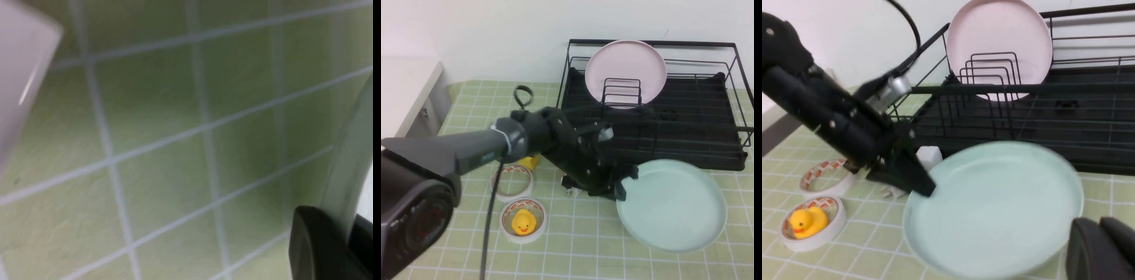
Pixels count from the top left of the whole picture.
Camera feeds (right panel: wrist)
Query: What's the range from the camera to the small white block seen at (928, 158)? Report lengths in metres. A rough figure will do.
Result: Approx. 0.55 metres.
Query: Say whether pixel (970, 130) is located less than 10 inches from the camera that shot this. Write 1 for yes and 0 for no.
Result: 0
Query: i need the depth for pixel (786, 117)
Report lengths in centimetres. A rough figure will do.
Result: Approx. 93 centimetres.
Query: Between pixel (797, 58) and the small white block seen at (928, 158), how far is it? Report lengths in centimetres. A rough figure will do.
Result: Approx. 25 centimetres.
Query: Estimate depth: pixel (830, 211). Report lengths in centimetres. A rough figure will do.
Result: Approx. 51 centimetres.
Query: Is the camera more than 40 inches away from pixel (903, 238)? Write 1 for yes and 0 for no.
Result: 0
